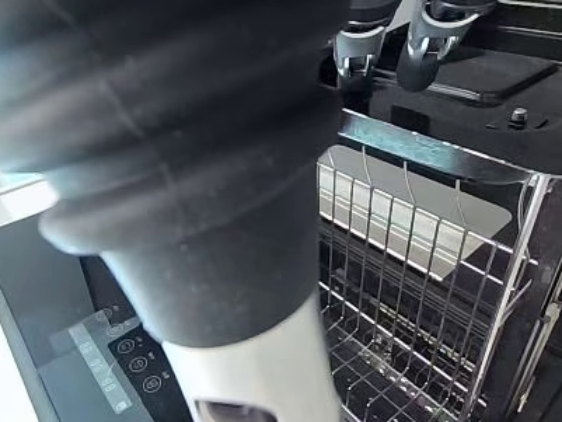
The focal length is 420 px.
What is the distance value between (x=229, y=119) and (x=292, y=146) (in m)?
0.010

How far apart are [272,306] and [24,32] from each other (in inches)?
2.14

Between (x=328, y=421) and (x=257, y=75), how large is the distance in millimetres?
70

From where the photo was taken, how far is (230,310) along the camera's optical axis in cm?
7.1

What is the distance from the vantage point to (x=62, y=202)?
0.198ft

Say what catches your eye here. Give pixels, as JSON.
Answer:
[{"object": "lowered door", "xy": [516, 90]}]

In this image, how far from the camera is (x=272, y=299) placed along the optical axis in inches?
2.86

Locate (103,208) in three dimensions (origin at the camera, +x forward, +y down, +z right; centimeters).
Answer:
(5.8, 0.0, -2.5)

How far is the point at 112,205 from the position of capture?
5.8cm

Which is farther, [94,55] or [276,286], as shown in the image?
[276,286]

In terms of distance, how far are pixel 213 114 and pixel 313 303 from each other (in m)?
0.043

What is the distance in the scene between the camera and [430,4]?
0.138 metres

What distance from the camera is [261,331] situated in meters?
0.075

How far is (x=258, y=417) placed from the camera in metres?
0.082

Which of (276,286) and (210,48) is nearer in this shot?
(210,48)

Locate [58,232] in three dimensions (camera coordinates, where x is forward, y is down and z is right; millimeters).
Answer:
(61, 3, -34)

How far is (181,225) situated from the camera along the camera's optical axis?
60 mm
